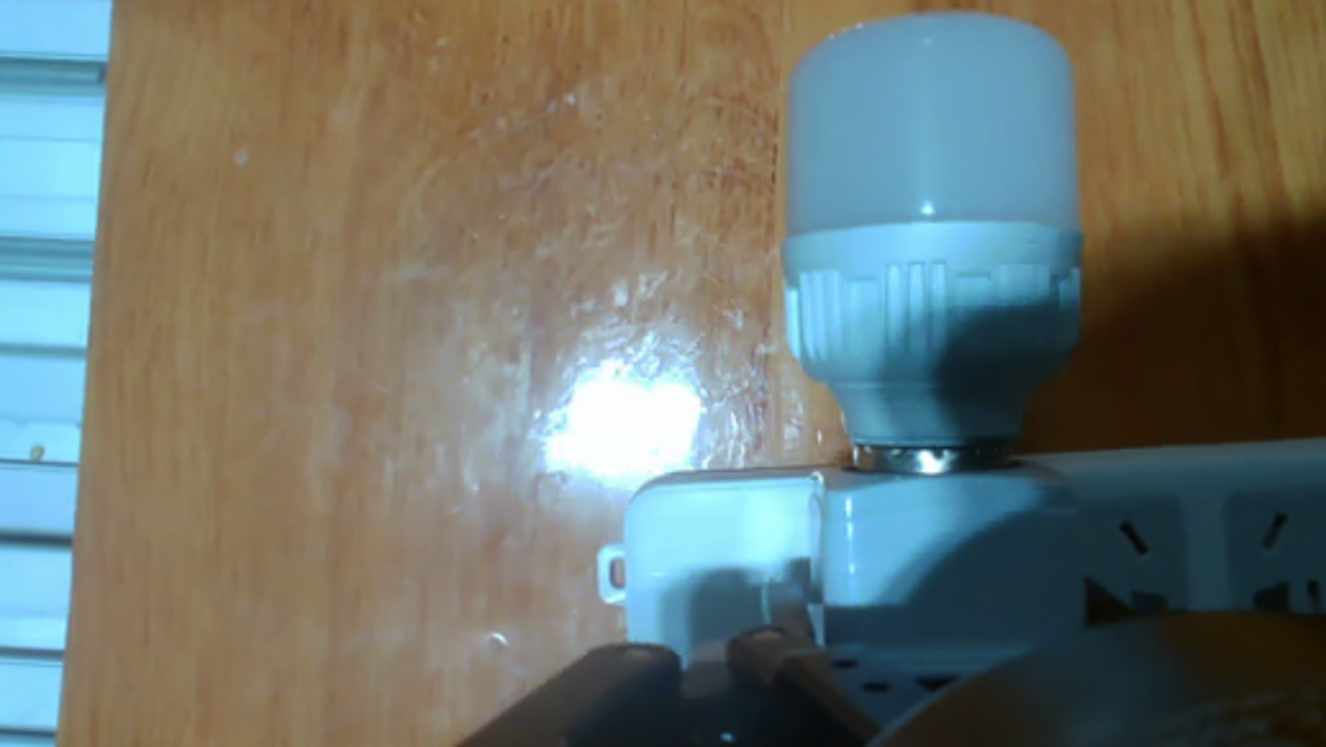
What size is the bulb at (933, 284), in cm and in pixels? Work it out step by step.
Physical size ≈ 7.1 cm
Edges: (933, 16), (933, 447)
Size in pixels = 447 − 16 = 431 px
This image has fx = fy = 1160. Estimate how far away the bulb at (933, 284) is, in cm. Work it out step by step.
Distance from the camera = focal length × physical size ÷ size in pixels = 1160 × 7.1 ÷ 431 = 19.1 cm
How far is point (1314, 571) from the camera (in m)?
0.231
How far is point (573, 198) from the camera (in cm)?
28.0
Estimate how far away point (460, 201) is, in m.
0.281
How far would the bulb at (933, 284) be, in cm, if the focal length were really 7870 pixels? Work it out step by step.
Distance from the camera = focal length × physical size ÷ size in pixels = 7870 × 7.1 ÷ 431 = 129.6 cm
